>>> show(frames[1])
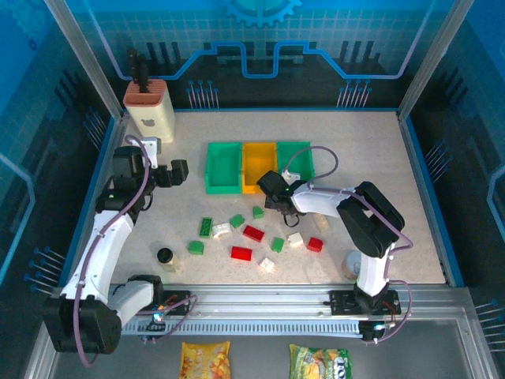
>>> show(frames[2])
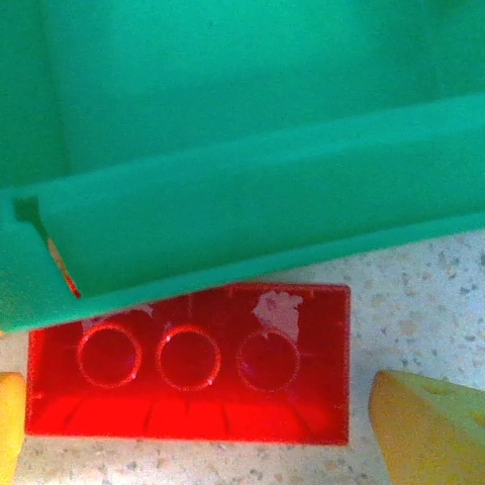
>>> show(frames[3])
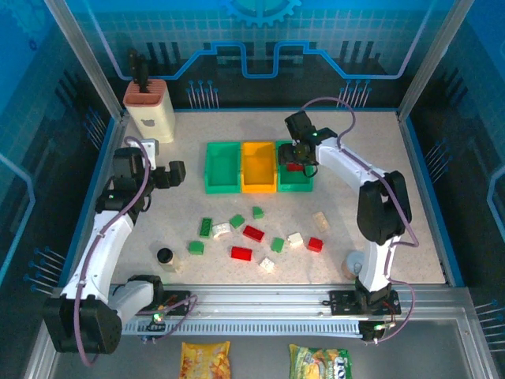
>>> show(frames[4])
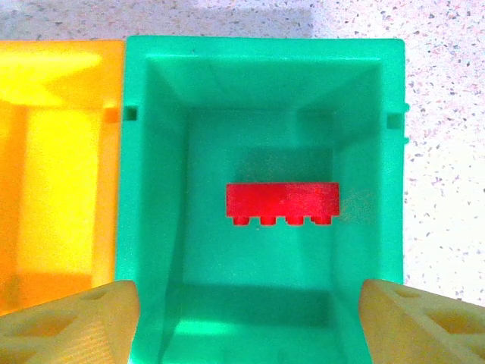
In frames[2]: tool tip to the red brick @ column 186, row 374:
10 millimetres
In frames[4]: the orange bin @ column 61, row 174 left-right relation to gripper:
left
